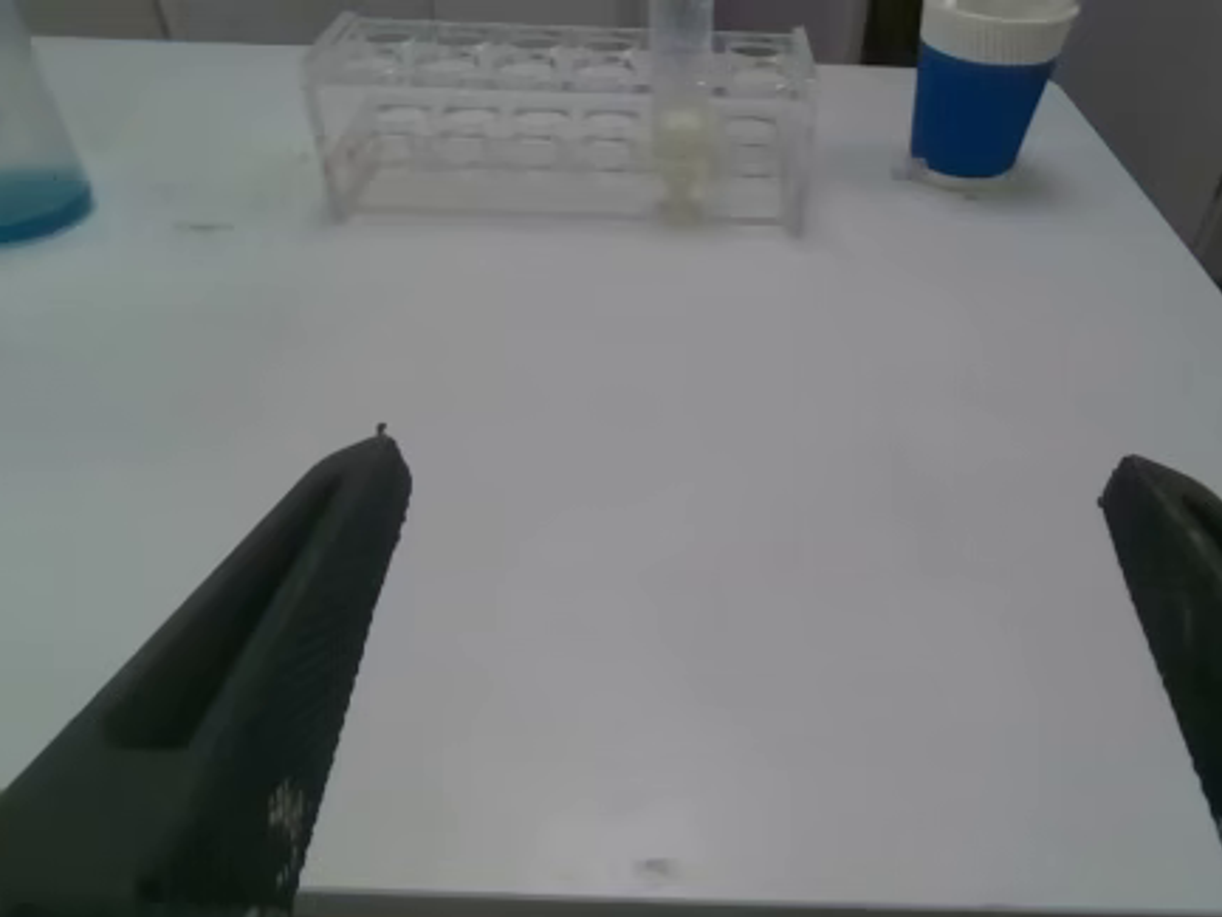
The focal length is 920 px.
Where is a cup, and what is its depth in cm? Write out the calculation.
Position in the image: (989, 40)
Edge pixels: (919, 85), (1040, 95)
Size in the image = √((1040 − 919)² + (95 − 85)²) = 121 px
True size ≈ 6.1 cm
Distance = focal length × true size / size in the image = 920 × 6.1 / 121 = 46.4 cm
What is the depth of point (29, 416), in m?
0.346
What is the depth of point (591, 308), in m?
0.408
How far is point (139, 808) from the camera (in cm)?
6.8
